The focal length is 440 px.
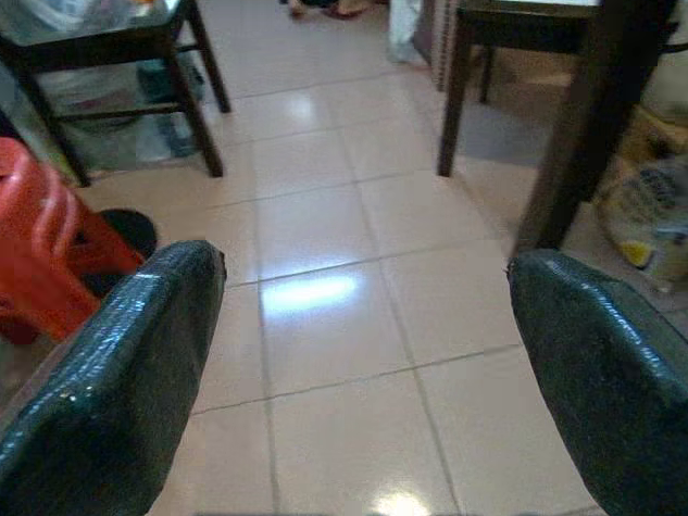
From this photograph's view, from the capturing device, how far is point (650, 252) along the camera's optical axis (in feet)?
2.856

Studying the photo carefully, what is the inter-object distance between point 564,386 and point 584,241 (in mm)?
1018

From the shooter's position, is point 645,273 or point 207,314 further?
point 645,273

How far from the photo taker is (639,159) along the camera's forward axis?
3.609ft

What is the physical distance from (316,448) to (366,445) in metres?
0.086

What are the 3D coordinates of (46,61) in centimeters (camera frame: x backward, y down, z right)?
(-93.0, -41.7, -63.2)

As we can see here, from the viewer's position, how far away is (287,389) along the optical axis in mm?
822

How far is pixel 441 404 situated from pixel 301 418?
0.814ft

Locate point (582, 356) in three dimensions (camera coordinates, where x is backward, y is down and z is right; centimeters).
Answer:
(-7.3, 1.6, 3.9)

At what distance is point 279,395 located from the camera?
81.5cm

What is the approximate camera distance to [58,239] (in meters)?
0.574

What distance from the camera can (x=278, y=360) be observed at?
0.857 m

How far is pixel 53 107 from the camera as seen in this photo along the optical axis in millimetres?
1051

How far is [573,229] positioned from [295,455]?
0.762 m

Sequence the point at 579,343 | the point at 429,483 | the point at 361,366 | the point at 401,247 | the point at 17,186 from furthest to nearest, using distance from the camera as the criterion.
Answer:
the point at 401,247 → the point at 361,366 → the point at 429,483 → the point at 17,186 → the point at 579,343

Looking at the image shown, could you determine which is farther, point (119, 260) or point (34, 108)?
point (34, 108)

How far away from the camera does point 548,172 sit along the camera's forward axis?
2.494 feet

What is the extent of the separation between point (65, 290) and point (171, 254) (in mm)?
605

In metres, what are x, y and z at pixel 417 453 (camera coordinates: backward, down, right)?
(-0.720, 0.319, 0.120)

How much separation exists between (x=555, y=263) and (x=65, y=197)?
683mm

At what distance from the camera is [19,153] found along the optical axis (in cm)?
57.3

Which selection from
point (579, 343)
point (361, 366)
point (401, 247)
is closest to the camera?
point (579, 343)

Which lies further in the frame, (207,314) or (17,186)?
(17,186)
